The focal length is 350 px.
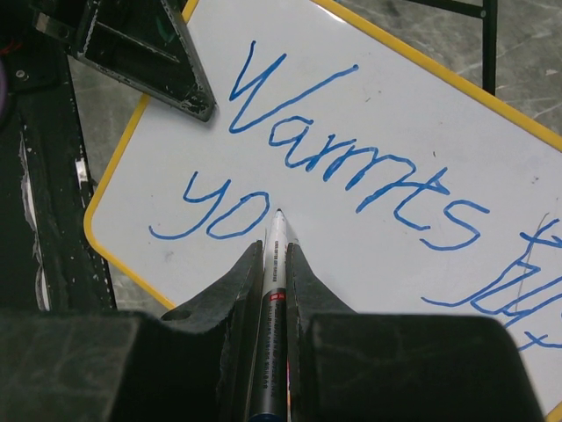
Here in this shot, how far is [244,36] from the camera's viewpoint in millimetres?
191

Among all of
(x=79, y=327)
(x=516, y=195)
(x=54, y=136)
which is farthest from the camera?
(x=54, y=136)

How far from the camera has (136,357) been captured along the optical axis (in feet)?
0.116

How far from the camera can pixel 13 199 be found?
1.262 ft

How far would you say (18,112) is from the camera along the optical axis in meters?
0.410

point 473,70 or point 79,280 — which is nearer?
point 79,280

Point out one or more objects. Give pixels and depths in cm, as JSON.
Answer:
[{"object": "board", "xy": [378, 264], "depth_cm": 19.1}, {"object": "white marker", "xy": [277, 242], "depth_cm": 15.8}]

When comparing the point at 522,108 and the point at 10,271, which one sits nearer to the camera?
the point at 10,271

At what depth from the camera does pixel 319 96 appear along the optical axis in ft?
0.617

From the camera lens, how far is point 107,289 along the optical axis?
0.370 m

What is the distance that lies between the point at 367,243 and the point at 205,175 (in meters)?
0.104

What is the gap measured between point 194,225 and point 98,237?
74 millimetres

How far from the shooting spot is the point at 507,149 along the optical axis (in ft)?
0.555

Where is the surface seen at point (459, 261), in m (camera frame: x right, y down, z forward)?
(0.090, 0.028, 0.180)

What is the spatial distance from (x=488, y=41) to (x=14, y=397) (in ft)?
1.461

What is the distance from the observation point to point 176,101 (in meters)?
0.201

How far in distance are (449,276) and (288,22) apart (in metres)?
0.161

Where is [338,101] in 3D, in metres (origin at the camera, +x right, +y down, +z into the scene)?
(0.027, -0.058, 0.186)
